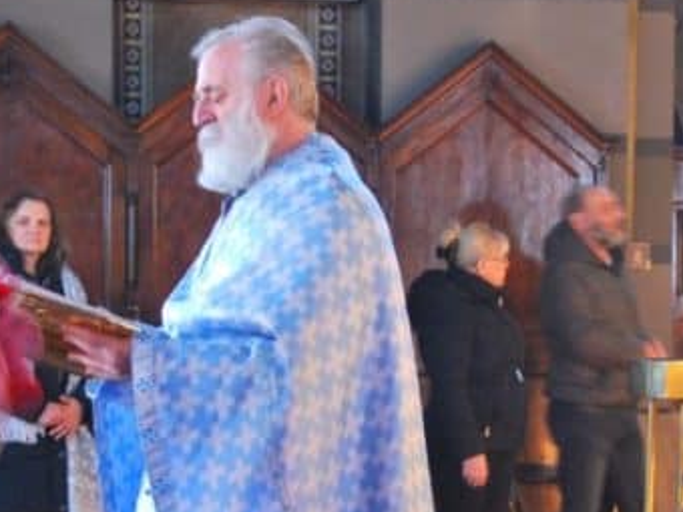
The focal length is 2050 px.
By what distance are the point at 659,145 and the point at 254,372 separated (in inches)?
223

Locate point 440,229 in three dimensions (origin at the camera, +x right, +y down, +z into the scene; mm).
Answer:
(390, -102, 8047)

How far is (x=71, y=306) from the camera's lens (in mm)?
3040

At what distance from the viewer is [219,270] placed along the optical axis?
3360 millimetres

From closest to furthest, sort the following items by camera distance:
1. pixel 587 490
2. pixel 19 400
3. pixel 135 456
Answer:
pixel 19 400
pixel 135 456
pixel 587 490

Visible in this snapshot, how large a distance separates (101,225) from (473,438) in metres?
1.78

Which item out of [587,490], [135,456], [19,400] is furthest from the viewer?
[587,490]

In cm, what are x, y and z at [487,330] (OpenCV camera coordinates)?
(50, 26, 706)

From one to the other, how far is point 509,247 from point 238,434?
194 inches

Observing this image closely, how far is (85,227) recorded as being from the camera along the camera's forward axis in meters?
7.75

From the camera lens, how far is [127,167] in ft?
25.5

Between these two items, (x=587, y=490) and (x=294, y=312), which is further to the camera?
(x=587, y=490)

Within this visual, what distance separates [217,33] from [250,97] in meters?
0.16

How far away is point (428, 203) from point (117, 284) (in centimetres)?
126

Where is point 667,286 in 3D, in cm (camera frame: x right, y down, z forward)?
(137, 13, 858)

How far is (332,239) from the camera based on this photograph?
331 centimetres

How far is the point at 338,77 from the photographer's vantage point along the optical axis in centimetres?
822

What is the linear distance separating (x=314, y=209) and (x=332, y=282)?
0.13 metres

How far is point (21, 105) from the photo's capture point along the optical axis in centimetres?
763

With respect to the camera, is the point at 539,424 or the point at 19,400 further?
the point at 539,424

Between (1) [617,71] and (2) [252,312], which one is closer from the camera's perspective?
(2) [252,312]

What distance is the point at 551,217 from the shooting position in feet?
26.8

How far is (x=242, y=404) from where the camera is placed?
3198 millimetres
